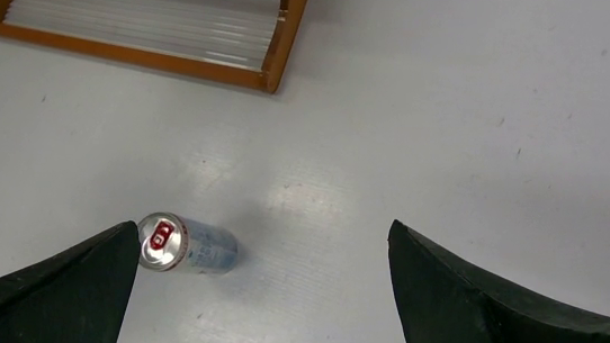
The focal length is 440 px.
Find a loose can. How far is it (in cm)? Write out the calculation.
Pixel: (187, 245)
Edge pixels: (187, 270), (188, 219)
Size in the image = √((188 − 187)² + (270 − 219)²) = 51 px
Real size ≈ 4.6 cm
Depth = focal length × real size ÷ size in the image = 440 × 4.6 ÷ 51 = 39.7 cm
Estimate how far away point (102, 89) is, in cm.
60.5
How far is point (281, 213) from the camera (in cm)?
49.7
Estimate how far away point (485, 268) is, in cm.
42.9
